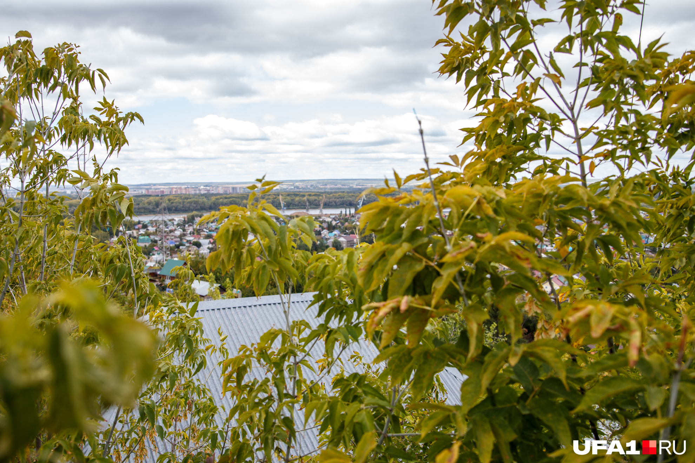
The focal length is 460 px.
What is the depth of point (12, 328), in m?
0.431
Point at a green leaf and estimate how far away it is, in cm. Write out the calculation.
Pixel: (607, 391)
Opposite edges: (572, 410), (634, 380)
Apparent size = sqrt((634 - 572)^2 + (410 - 380)^2) = 69 px
Physical size: about 9.0 cm
Distance from the camera = focal length * physical size / apparent size = 460 * 9.0 / 69 = 60.0 cm
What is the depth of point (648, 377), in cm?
58.4
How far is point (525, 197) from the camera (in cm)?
74.1
